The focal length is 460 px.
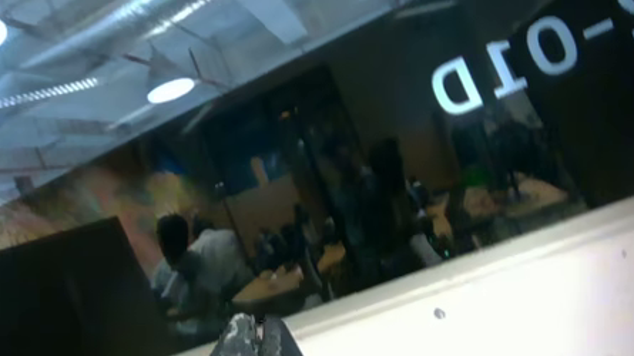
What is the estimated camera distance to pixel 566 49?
2.509 feet

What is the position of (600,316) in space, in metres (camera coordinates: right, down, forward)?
(0.418, 0.206, 0.745)

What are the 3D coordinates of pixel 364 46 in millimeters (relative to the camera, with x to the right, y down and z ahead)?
(80, -232, 824)

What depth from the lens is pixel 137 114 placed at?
923mm

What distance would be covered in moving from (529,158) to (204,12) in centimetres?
63.7

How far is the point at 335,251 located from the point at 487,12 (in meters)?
0.476

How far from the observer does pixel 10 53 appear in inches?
36.97

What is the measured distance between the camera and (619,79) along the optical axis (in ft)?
2.477

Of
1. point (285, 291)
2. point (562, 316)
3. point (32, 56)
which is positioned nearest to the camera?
point (562, 316)

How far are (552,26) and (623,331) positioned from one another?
0.472 m

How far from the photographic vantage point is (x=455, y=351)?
0.779 metres

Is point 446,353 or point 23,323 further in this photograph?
point 23,323

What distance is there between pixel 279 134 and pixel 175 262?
1.105ft

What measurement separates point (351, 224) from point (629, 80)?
18.85 inches

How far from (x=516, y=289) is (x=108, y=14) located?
909 millimetres

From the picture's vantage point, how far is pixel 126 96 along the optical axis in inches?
36.43

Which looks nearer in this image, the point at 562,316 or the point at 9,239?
the point at 562,316

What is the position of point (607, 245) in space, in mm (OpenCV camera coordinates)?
(425, 99, 738)

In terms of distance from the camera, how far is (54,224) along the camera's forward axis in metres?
0.972

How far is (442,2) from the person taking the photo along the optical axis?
2.608 ft

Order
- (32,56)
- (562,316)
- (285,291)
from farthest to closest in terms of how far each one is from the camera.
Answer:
1. (32,56)
2. (285,291)
3. (562,316)

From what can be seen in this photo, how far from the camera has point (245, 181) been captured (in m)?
0.882

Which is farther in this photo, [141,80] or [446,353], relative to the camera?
[141,80]
